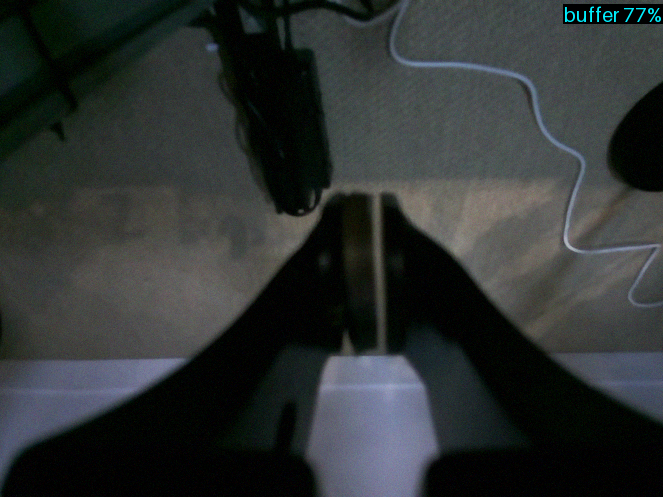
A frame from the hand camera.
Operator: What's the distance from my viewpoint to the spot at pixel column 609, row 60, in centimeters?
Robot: ~54.2 centimeters.
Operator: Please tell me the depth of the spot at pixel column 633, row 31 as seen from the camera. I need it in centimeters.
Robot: ~51.2 centimeters.
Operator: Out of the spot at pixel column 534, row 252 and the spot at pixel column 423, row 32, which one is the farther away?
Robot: The spot at pixel column 534, row 252.
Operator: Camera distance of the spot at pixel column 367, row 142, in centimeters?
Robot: ~66.3 centimeters.
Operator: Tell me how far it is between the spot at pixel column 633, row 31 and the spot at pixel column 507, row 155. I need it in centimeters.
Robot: ~25.0 centimeters.
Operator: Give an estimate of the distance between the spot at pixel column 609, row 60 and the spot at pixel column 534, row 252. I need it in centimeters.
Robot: ~41.1 centimeters.
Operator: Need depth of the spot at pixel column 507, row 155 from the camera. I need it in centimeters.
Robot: ~66.4 centimeters.
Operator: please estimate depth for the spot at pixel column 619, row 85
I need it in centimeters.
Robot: ~56.6 centimeters.
